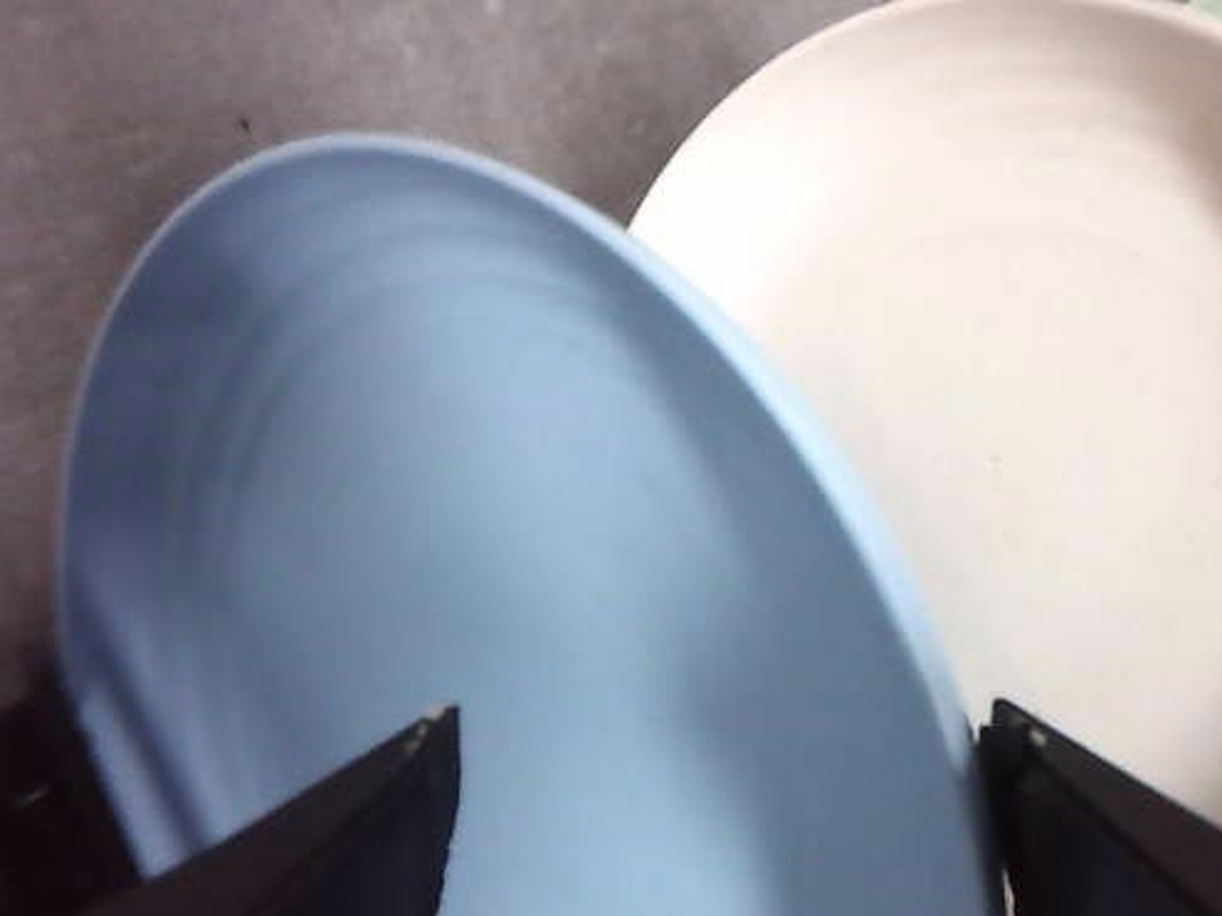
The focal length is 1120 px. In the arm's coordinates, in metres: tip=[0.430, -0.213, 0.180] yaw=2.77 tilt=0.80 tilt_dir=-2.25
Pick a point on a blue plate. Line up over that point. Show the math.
Blue plate: at (536, 665)
Going straight down, the gripper lands at: (623, 807)
Gap right in the image ≈ -0.014 m
Gap up in the image ≈ 0.023 m
Image right, in the arm's axes = (cos(yaw), sin(yaw)) = (cos(2.77), sin(2.77)) = (-0.932, 0.363)
Image up, in the arm's axes = (-sin(yaw), cos(yaw)) = (-0.363, -0.932)
Move = gap right × image right + gap up × image up = -0.014 × (-0.932, 0.363) + 0.023 × (-0.363, -0.932) = (0.005, -0.027) m
Target = tip + move = (0.430, -0.213) + (0.005, -0.027) = (0.435, -0.240) m
Distance to move = √(0.005² + (-0.027)²) = 0.027 m
Lined up already (within 0.02 m)? 0.027 ≥ 0.02, so no
